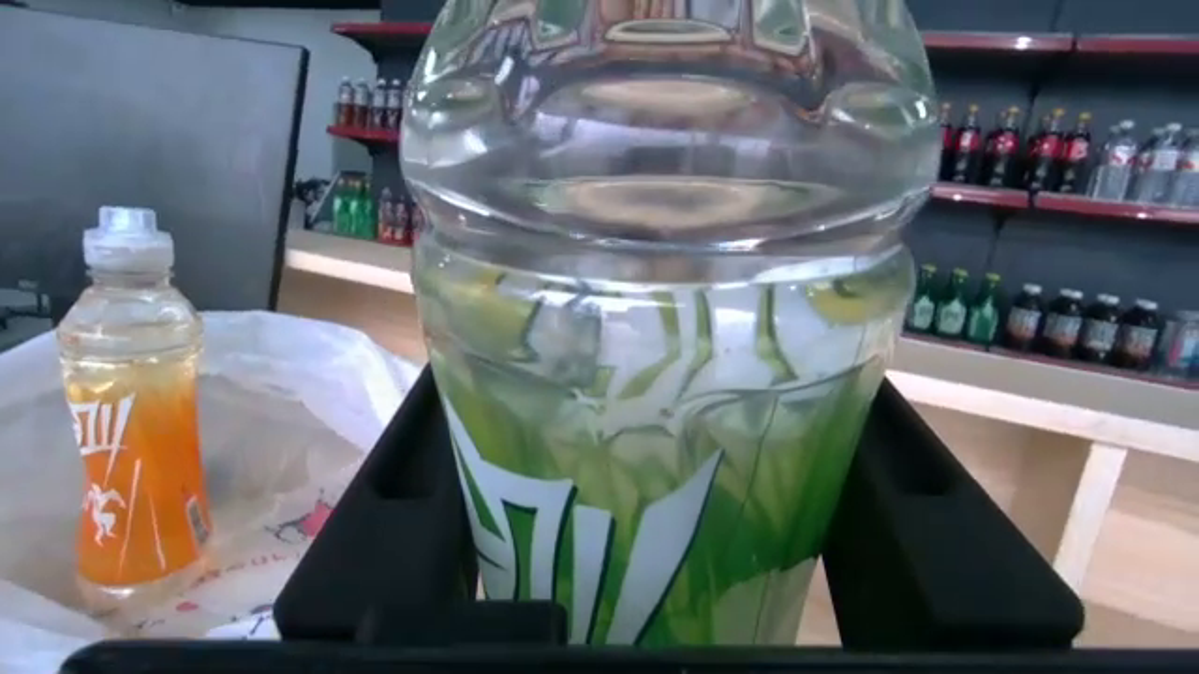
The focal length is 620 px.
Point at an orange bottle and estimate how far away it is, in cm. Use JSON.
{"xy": [130, 431], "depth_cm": 35.0}
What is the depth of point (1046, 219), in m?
1.575
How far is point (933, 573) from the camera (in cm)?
7.1
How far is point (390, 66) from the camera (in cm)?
211.3
